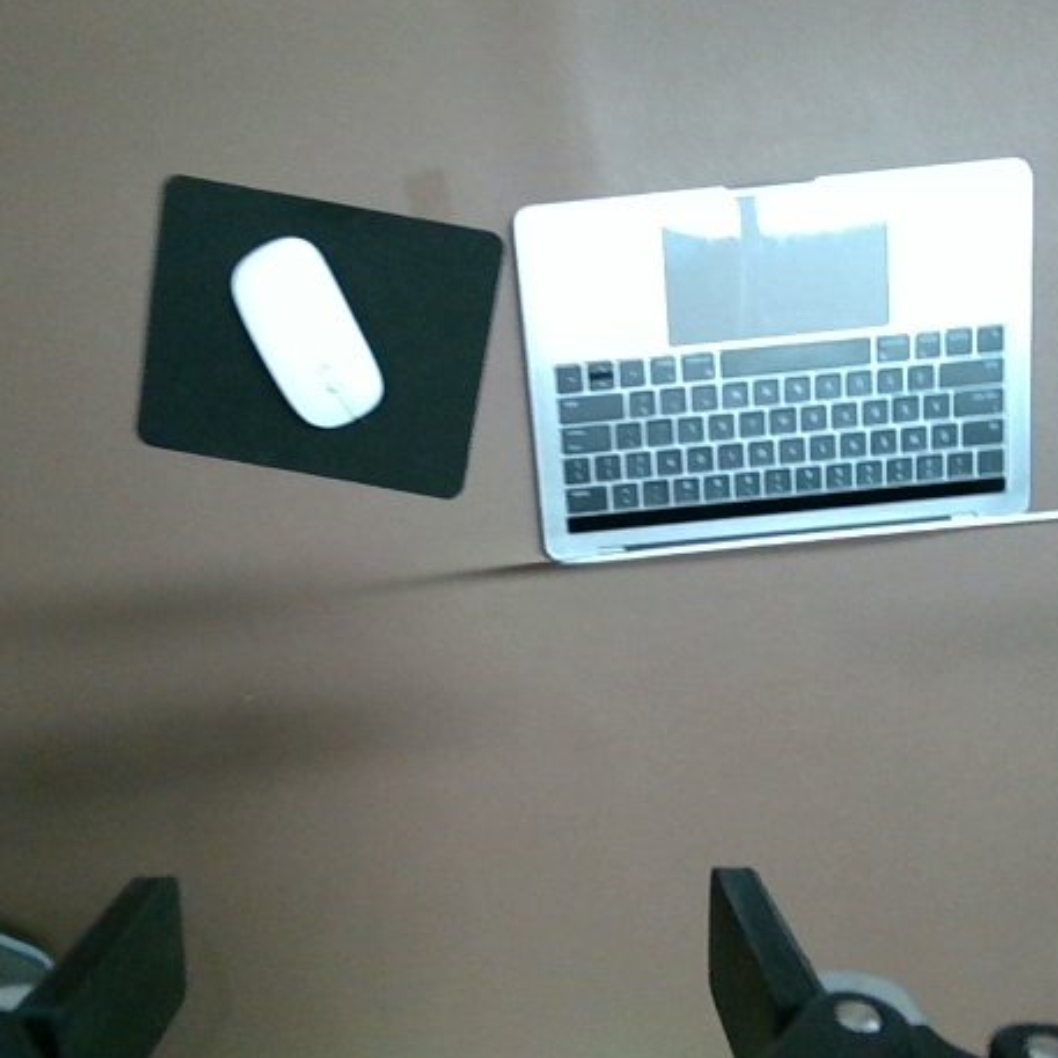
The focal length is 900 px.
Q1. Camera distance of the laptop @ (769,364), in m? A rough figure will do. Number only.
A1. 0.54

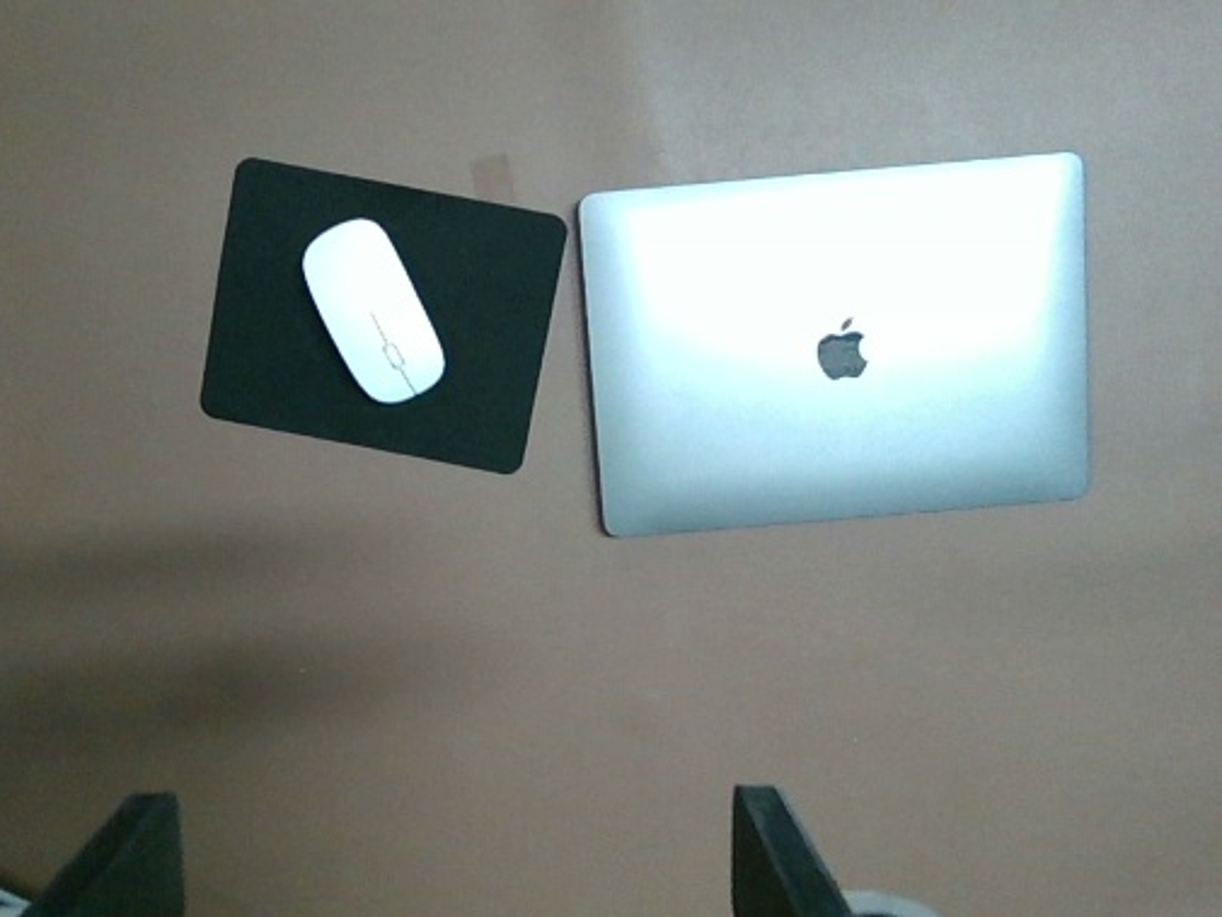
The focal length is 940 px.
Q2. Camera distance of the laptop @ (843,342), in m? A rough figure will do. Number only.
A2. 0.57

